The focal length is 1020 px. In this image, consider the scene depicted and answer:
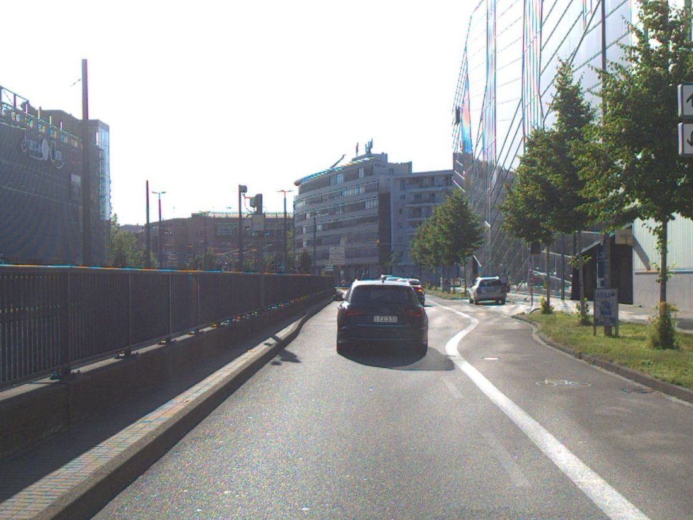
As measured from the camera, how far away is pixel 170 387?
41.8 ft

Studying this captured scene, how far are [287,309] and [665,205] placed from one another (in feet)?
54.0

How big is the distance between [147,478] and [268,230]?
19.7 metres

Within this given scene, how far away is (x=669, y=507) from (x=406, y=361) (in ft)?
39.1

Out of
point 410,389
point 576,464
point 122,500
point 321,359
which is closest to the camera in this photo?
point 122,500

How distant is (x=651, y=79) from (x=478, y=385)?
8137 millimetres

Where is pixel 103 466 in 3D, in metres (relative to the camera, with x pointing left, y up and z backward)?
(1.77, -1.44, -7.52)

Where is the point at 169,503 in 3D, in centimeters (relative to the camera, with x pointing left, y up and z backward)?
(119, -156, -686)

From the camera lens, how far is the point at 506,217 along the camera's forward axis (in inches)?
1566

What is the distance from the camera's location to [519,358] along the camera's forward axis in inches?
763

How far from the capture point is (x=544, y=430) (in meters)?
10.3

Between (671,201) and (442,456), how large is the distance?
1252cm

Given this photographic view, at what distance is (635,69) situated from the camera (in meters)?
20.6

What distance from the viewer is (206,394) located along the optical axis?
1205cm

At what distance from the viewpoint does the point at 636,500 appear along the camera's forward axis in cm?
690

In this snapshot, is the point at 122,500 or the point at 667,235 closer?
the point at 122,500

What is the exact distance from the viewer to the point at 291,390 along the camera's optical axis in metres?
13.8

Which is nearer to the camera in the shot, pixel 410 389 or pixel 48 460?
pixel 48 460

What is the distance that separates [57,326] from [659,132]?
13.3 metres

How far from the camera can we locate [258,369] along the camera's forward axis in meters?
16.2

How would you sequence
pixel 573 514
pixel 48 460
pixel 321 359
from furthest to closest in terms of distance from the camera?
pixel 321 359 > pixel 48 460 > pixel 573 514

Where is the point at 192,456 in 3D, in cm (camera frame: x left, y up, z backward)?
(130, -158, -867)

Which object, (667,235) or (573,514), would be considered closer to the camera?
(573,514)
